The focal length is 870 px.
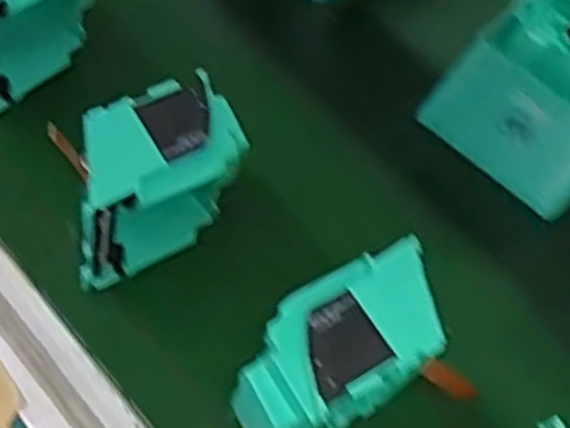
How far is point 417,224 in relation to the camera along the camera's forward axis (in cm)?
44.7

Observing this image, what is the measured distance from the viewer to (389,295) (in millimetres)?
319

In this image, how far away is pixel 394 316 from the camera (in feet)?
1.034

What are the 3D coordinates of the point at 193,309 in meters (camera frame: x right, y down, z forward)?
(-0.043, 0.045, 0.407)

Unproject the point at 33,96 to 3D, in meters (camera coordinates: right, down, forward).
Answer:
(-0.119, -0.056, 0.401)

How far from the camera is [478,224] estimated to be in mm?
448

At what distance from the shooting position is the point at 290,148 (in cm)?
42.6

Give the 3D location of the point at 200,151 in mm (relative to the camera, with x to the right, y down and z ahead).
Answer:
(-33, -24, 331)

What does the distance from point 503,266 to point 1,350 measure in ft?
0.800

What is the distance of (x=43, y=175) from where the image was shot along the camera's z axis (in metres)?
0.407

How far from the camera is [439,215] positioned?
452 millimetres

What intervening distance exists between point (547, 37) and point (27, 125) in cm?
27.2

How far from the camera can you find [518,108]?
1.348ft

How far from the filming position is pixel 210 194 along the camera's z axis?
385 mm
